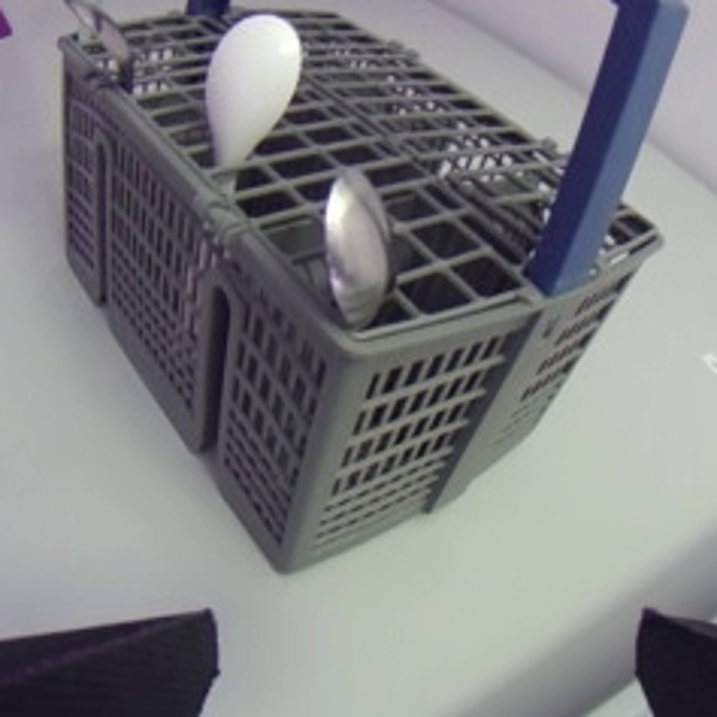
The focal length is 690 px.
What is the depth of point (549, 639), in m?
0.257
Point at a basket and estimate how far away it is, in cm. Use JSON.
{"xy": [346, 425], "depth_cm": 17.7}
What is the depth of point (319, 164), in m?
0.199
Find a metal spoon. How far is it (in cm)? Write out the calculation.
Position in the image: (358, 231)
Opposite edges: (358, 170), (358, 328)
Span in pixels = 328 - 170 = 158 px
Actual span ≈ 3.5 cm
Depth = focal length × actual span / span in pixels = 690 × 3.5 / 158 = 15.3 cm
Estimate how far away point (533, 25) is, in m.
0.712
